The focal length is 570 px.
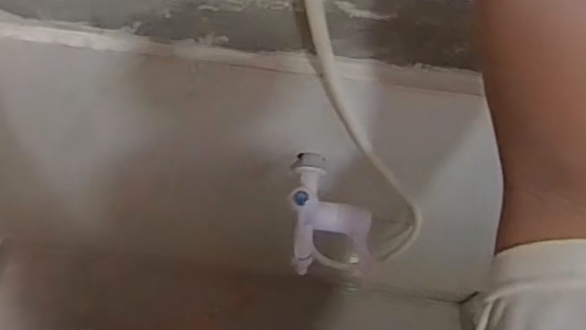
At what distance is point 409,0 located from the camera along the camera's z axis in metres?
0.448

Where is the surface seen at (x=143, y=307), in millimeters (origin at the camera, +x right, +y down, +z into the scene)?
(-403, 385, 1554)

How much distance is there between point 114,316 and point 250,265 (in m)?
0.396

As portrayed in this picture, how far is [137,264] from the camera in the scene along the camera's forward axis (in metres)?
1.553

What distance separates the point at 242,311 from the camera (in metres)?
1.542

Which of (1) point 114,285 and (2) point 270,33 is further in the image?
(1) point 114,285

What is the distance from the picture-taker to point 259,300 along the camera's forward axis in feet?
5.016

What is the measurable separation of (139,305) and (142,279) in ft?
0.231

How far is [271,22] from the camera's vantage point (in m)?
0.502

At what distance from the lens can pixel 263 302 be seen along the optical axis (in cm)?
152.1

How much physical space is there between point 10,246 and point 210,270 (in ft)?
1.747

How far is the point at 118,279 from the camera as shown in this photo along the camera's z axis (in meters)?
1.550

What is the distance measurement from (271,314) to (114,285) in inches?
16.97

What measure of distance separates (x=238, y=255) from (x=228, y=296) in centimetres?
11.7

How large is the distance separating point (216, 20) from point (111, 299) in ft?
4.012

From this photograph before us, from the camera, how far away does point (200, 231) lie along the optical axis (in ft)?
5.074

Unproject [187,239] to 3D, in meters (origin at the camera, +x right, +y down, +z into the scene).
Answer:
(-0.284, 0.202, 1.554)

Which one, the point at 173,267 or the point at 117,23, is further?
the point at 173,267

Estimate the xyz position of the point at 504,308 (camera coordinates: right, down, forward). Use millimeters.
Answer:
(110, 74, 298)

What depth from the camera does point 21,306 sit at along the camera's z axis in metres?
1.530

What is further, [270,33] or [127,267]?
[127,267]
